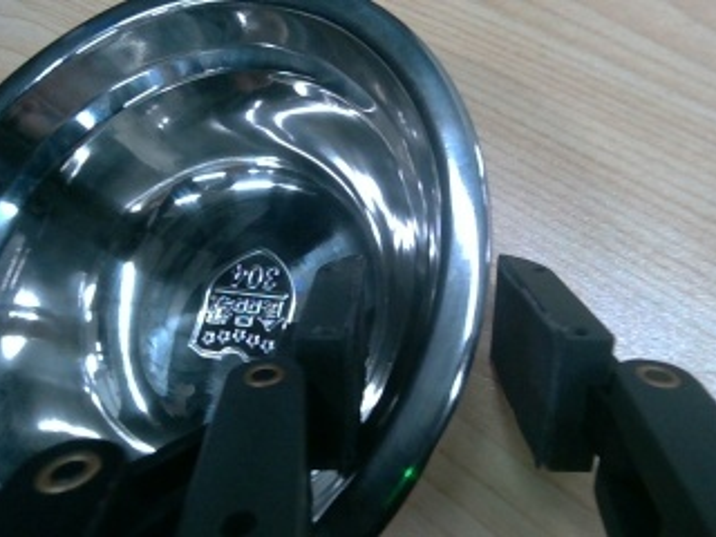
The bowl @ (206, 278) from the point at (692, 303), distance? approximately 11.2 centimeters
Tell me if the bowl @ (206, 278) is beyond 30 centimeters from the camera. no
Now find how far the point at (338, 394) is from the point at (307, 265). approximately 5.0 centimeters
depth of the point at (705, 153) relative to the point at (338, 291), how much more approximately 2.8 centimeters
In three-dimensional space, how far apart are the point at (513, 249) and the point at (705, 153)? approximately 5.0 centimeters
